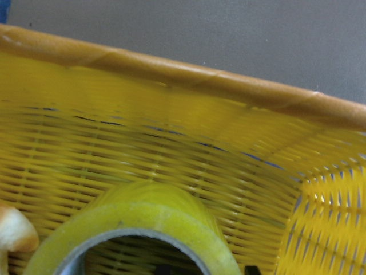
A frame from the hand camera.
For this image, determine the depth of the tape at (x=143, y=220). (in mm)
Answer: Looks like 119 mm.
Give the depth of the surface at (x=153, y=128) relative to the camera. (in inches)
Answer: The surface at (x=153, y=128) sits about 6.6 in away.
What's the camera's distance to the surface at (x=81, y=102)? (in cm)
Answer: Close to 14.9 cm.
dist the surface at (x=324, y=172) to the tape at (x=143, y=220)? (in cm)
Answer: It comes to 10.9 cm.
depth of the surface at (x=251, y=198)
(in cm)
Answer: 17.2 cm, roughly.
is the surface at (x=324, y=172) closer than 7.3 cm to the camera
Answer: Nope
